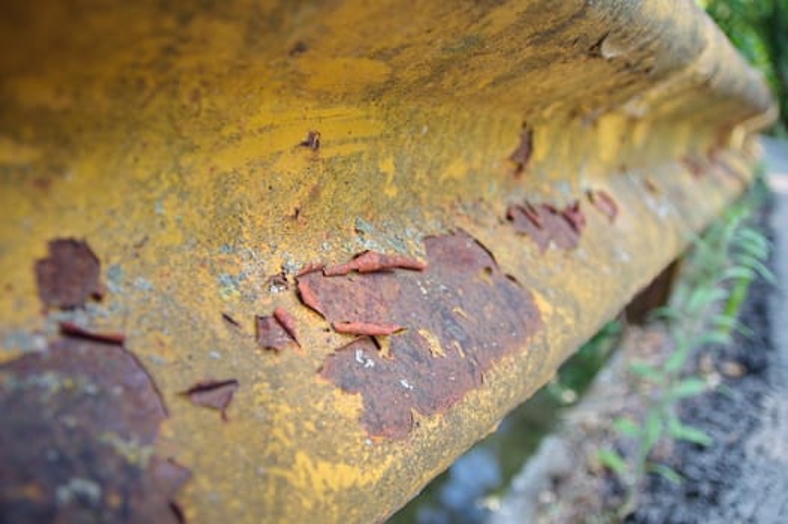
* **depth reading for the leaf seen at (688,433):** 44.3 in
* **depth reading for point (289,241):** 27.1 in
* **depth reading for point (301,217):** 27.5 in
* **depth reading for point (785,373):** 48.5 in
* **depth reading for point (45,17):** 22.6 in
